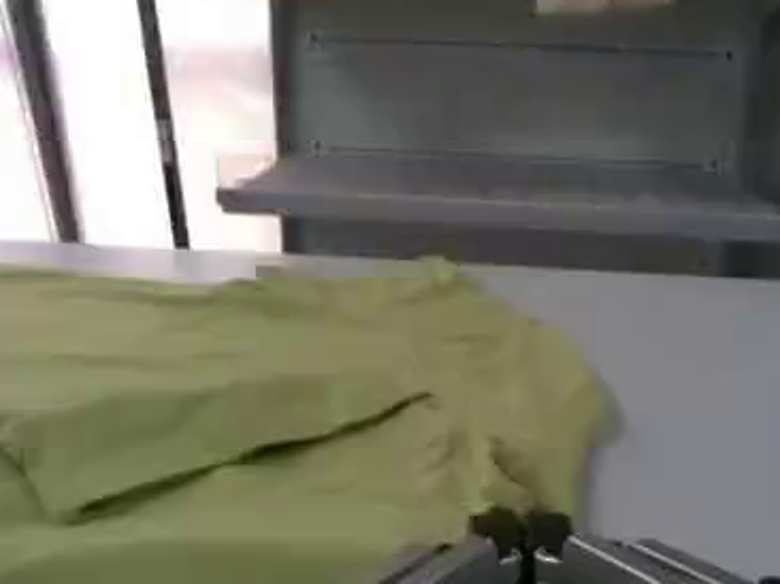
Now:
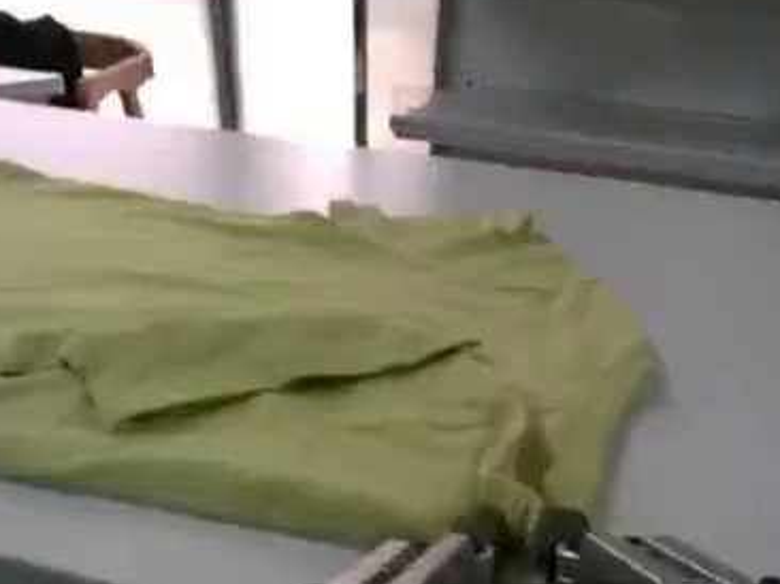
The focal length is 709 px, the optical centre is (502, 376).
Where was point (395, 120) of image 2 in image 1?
[225, 193]
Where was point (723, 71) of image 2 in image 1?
[583, 115]
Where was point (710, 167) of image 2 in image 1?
[576, 219]
